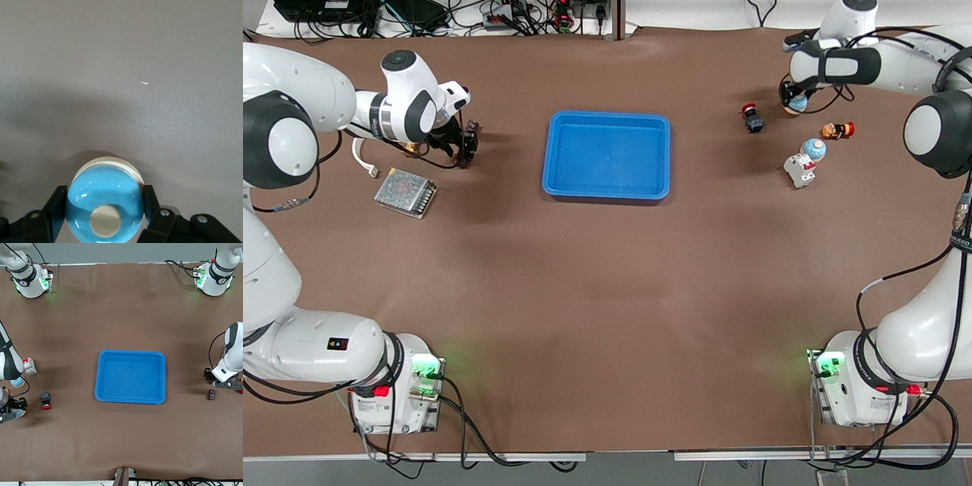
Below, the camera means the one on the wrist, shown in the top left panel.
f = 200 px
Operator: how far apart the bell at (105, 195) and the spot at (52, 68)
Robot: 12.0 centimeters
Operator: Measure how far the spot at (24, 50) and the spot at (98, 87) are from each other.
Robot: 7.5 centimeters
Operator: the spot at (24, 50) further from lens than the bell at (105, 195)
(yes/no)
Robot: Yes
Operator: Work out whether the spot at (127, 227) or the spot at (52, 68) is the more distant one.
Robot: The spot at (52, 68)
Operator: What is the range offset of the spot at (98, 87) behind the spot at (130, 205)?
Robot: 4.9 centimeters
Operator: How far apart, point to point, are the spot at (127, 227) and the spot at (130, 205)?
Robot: 1.4 centimeters
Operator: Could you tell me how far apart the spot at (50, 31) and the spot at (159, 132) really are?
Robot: 13.6 centimeters
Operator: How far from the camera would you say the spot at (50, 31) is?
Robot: 17.5 centimeters
